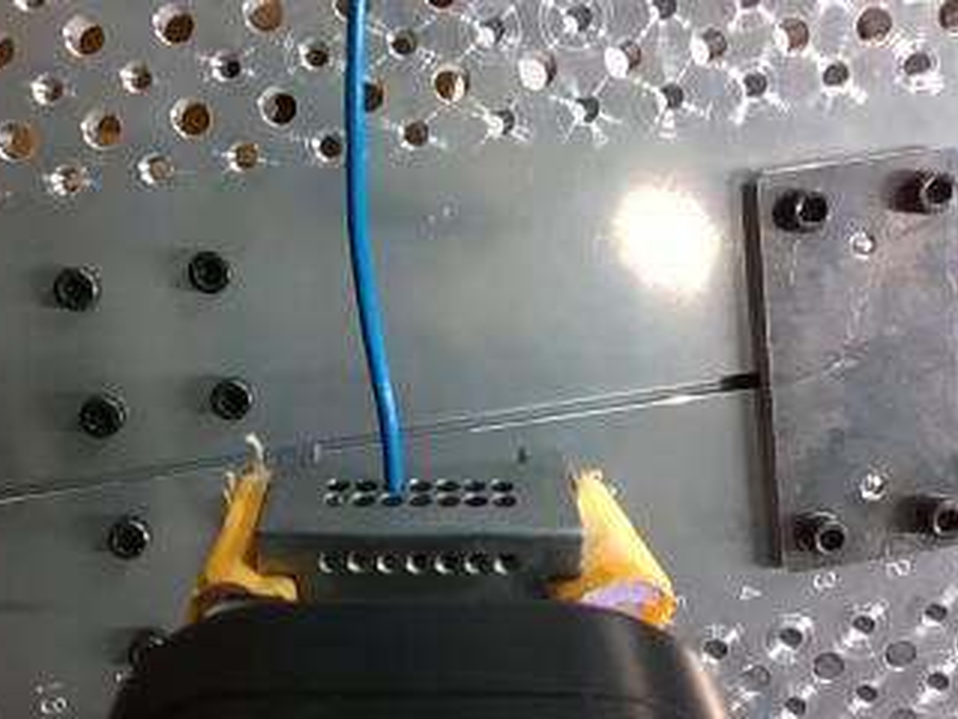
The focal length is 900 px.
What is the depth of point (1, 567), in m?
0.221
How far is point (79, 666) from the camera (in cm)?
22.7
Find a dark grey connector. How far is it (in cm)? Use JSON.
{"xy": [417, 519], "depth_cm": 11.3}
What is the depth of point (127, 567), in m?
0.223
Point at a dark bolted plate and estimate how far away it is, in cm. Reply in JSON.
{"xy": [866, 352], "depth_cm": 22.1}
